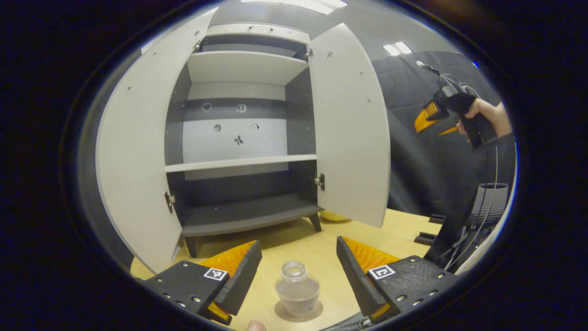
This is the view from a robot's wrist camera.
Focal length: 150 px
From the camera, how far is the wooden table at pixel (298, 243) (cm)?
47.4 cm from the camera.

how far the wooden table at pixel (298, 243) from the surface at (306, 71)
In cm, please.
~80.0 cm

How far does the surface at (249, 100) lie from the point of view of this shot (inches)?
The surface at (249, 100) sits about 25.2 in away.

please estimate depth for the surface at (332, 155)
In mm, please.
I'd say 442 mm.

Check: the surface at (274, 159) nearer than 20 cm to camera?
no

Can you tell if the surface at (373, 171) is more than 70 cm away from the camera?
no

